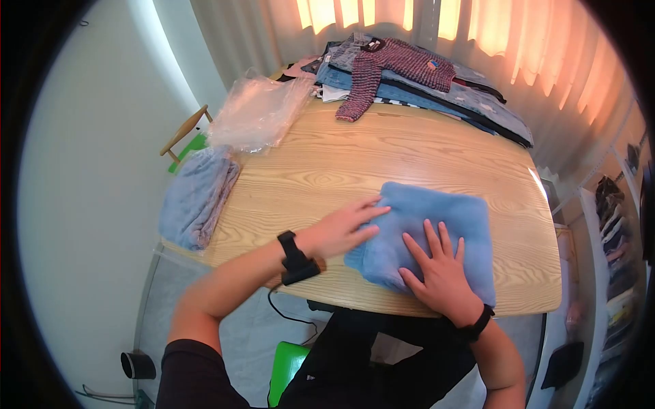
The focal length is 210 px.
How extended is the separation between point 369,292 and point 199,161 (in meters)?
0.56

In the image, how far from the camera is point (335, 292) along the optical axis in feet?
1.24

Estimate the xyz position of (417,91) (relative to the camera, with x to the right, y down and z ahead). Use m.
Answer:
(0.282, -0.436, 0.627)

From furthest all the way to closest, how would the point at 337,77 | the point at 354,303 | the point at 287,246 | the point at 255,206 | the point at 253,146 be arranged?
1. the point at 337,77
2. the point at 253,146
3. the point at 255,206
4. the point at 354,303
5. the point at 287,246

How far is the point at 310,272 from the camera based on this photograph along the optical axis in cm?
35.9

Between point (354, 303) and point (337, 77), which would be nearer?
point (354, 303)

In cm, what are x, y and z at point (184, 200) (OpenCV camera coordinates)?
(-40.3, -3.3, 44.1)

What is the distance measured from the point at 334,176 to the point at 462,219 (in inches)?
12.34

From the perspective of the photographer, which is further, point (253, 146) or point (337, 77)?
point (337, 77)

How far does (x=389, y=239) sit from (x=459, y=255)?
0.14m

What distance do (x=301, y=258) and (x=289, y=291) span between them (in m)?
0.12

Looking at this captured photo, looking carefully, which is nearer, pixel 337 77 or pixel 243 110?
pixel 243 110

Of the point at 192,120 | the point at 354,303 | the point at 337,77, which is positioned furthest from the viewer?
the point at 192,120

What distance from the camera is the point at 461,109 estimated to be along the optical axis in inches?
22.80

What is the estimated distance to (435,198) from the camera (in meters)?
0.37

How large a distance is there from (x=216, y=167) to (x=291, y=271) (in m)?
0.37

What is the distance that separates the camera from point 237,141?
55.6cm

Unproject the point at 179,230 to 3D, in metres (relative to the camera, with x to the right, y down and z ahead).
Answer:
(-0.401, 0.046, 0.415)

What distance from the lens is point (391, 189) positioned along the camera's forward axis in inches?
15.33

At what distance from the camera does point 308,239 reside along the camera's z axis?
323mm

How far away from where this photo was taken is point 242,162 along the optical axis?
0.58m

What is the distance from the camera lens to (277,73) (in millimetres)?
980

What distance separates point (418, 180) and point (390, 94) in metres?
0.40
